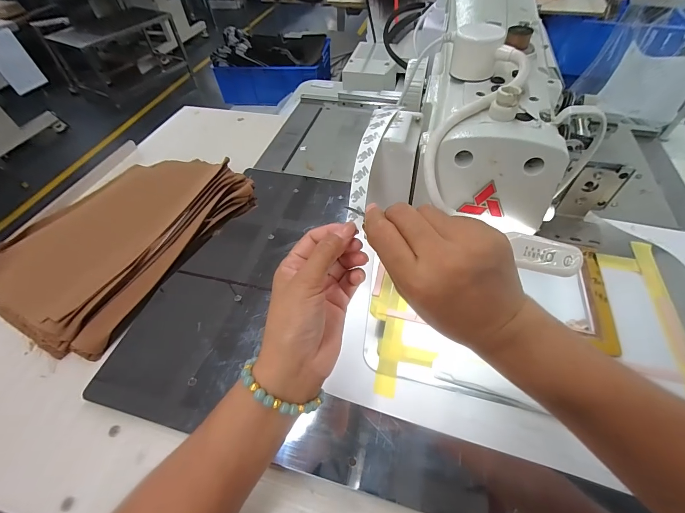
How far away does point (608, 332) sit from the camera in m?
0.395

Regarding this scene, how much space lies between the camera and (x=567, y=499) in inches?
12.15

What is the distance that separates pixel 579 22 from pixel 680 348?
162.5 cm

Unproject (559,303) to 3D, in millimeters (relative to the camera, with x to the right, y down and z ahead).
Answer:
(293, 63, 431)

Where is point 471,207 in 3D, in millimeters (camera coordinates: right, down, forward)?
(110, -42, 271)

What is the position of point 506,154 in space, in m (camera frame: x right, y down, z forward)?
(0.121, -0.076, 0.236)

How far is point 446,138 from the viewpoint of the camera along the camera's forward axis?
0.793ft

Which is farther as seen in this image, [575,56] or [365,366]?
[575,56]

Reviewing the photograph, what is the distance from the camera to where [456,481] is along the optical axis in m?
0.315

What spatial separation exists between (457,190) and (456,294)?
10.7 cm

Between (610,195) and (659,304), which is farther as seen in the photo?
(610,195)

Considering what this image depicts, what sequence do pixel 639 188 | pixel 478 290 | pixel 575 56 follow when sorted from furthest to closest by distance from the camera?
pixel 575 56 > pixel 639 188 > pixel 478 290

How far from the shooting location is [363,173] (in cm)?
25.0

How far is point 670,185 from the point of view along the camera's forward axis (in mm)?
605

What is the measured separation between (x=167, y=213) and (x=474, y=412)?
584mm

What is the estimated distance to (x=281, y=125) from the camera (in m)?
0.765

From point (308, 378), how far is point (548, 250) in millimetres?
226

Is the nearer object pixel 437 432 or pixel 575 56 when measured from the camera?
pixel 437 432

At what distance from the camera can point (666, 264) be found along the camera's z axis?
1.517 ft

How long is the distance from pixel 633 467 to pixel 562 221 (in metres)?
0.385

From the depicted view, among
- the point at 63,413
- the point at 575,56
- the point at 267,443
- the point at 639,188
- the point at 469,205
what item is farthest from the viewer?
the point at 575,56

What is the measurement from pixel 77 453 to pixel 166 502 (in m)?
0.215

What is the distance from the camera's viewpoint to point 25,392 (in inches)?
15.42
